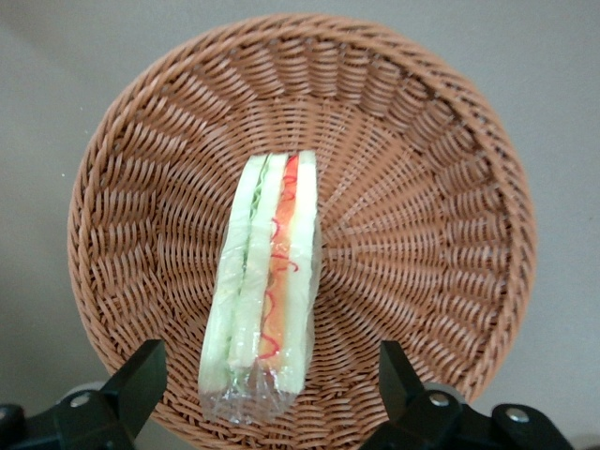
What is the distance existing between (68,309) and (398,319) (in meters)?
0.266

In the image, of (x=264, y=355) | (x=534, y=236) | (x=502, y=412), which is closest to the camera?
(x=502, y=412)

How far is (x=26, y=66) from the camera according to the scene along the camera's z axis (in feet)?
0.891

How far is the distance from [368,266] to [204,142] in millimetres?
150

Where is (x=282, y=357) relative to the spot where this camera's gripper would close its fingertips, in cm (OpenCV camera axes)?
(0.3, 0.6, 0.2)

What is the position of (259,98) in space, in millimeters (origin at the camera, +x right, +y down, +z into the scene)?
(-31, -93, 257)

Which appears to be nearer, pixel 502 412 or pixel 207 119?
pixel 502 412

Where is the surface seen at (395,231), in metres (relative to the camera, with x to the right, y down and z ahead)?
(0.067, 0.001, 0.265)

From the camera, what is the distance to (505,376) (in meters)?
0.291

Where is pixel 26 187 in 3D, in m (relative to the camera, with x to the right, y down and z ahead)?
(-0.217, -0.033, 0.284)

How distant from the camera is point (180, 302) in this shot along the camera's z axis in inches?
10.98

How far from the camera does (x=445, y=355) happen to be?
0.254m

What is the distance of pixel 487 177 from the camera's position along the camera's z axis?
0.224 metres

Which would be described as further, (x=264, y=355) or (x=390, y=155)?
(x=390, y=155)

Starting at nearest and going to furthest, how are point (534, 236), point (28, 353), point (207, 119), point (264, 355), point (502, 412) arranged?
point (502, 412) < point (264, 355) < point (534, 236) < point (207, 119) < point (28, 353)

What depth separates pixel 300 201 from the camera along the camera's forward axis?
0.212 meters

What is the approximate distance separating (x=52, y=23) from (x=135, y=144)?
0.126 meters

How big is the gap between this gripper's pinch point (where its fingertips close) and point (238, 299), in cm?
3.0

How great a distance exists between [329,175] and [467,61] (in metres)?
0.130

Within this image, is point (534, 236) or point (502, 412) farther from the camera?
point (534, 236)

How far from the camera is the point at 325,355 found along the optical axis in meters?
0.282

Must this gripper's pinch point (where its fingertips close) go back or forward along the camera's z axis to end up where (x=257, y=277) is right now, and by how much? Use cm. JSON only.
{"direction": "forward", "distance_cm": 2.0}

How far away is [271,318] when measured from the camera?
0.567 ft

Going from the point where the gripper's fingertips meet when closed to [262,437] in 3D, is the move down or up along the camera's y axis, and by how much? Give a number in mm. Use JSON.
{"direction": "down", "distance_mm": 97}

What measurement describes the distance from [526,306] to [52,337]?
0.357m

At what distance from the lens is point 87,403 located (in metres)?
0.103

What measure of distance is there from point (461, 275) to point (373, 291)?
6.3 cm
